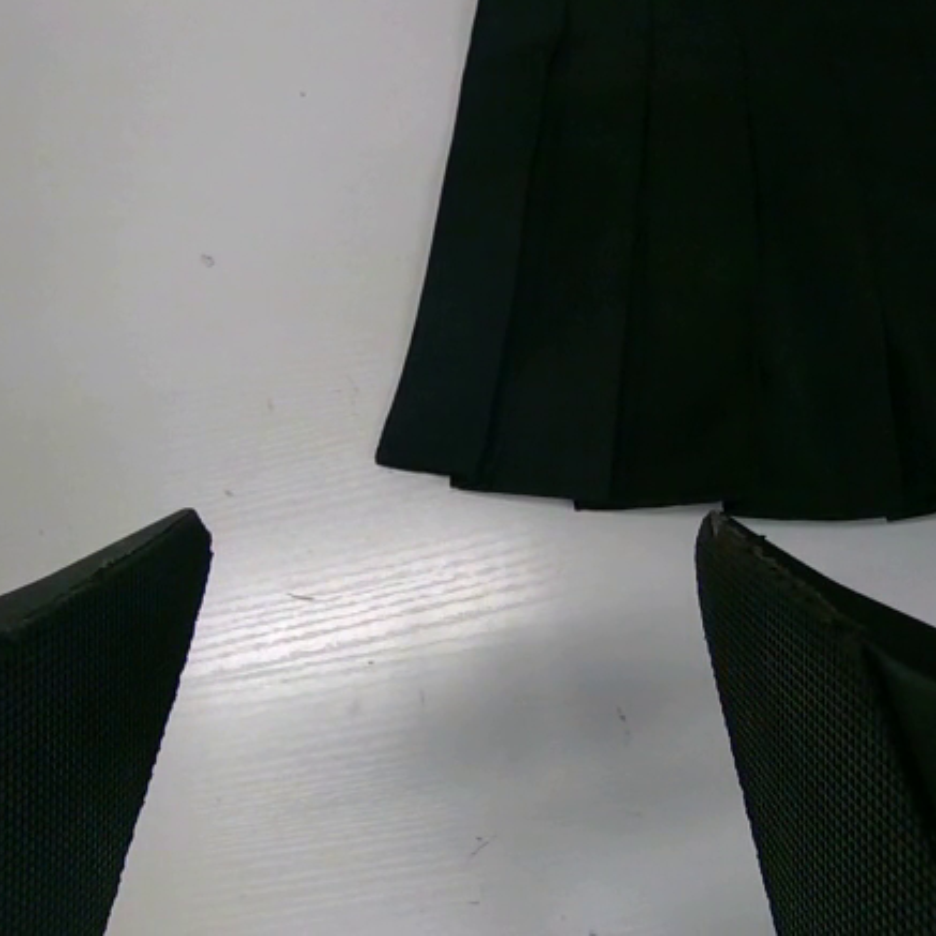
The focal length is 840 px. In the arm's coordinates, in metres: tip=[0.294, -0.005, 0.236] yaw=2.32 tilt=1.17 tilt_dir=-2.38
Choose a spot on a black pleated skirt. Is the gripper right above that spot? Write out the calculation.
Black pleated skirt: pixel (802, 238)
Spot straight below the gripper: (474, 614)
Error right in the image: about 0.150 m
Error up in the image: about 0.168 m
Image right, in the arm's axes = (cos(yaw), sin(yaw)) = (cos(2.32), sin(2.32)) = (-0.681, 0.732)
Image up, in the arm's axes = (-sin(yaw), cos(yaw)) = (-0.732, -0.681)
Move = error right * image right + error up * image up = 0.150 * (-0.681, 0.732) + 0.168 * (-0.732, -0.681) = (-0.225, -0.005) m
New position = tip + move = (0.294, -0.005) + (-0.225, -0.005) = (0.069, -0.010) m
Distance to move = sqrt((-0.225)^2 + (-0.005)^2) = 0.225 m
Lined up (within 0.02 m)? 0.225 >= 0.02, so no
